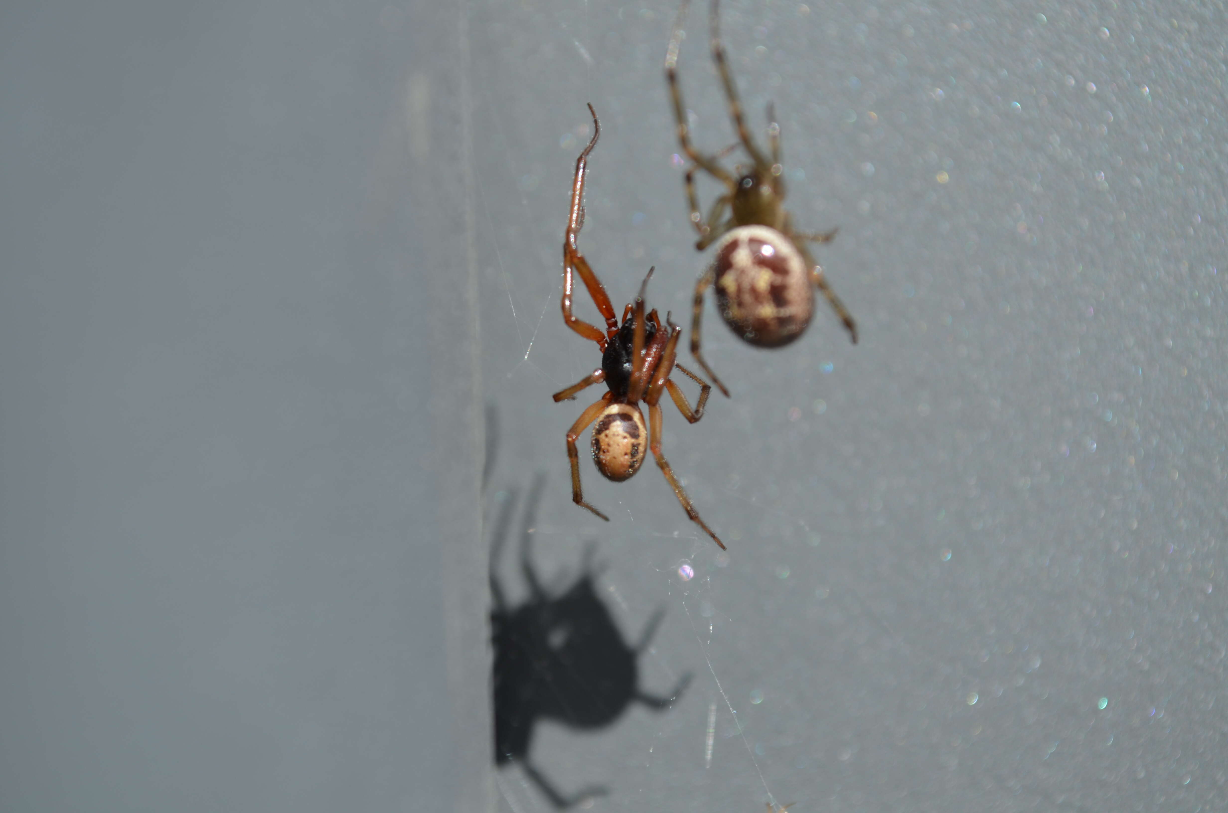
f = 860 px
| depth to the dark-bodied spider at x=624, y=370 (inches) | 1.5 |
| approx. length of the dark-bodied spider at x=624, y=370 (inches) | 0.8 |
